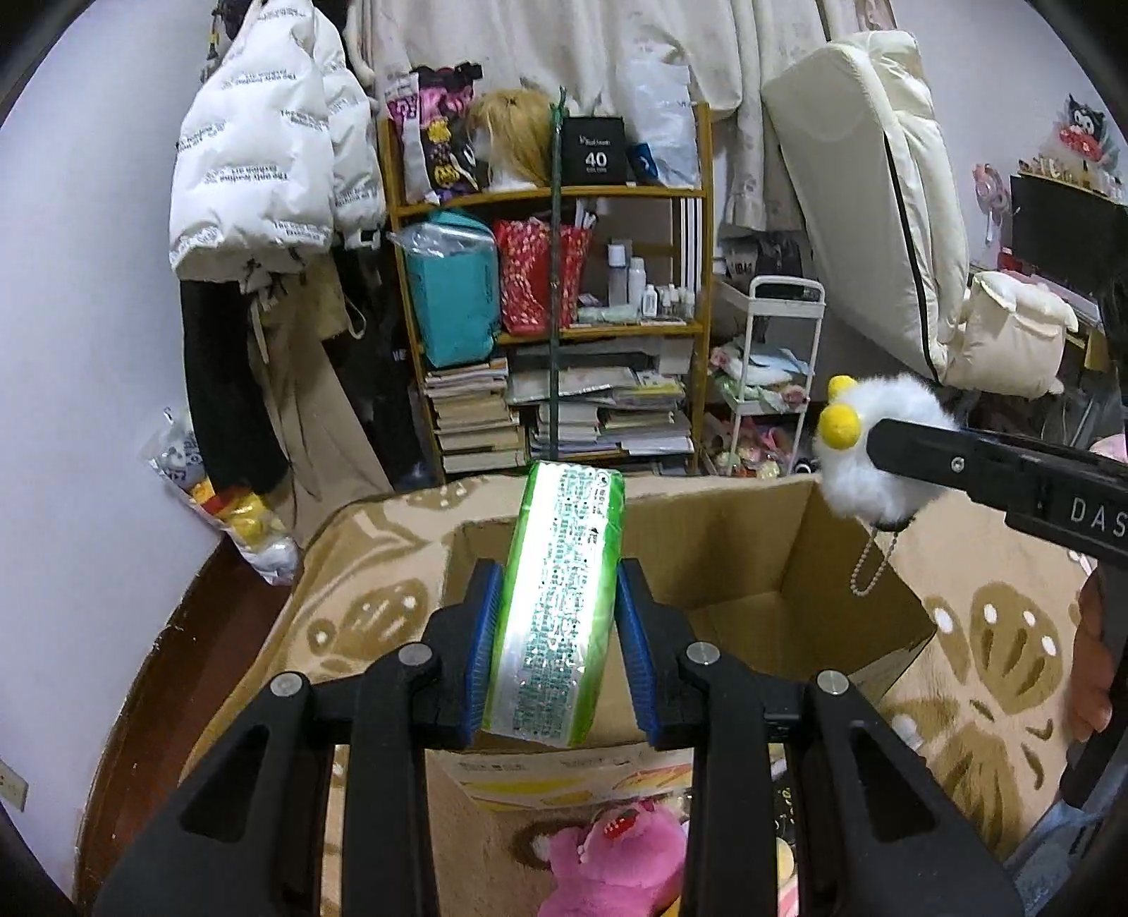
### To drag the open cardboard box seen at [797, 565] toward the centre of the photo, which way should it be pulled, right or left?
Left.

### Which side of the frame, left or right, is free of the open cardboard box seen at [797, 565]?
Left.

